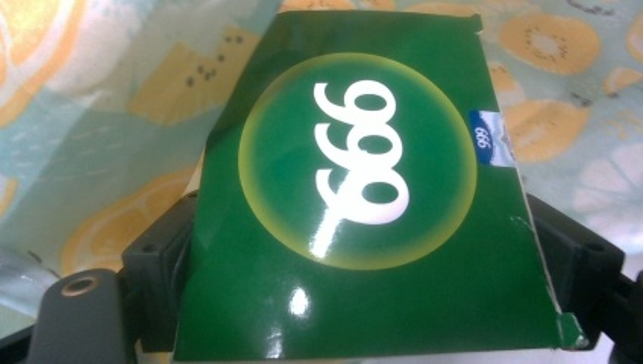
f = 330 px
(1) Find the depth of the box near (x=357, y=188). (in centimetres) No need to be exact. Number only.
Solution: 7
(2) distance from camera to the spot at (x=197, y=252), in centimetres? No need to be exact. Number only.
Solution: 7
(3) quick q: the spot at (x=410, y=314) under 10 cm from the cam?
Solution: yep
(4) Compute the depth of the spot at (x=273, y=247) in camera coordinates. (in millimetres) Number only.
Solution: 65
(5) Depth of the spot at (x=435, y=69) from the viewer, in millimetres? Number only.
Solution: 79
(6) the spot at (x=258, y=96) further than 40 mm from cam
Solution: yep
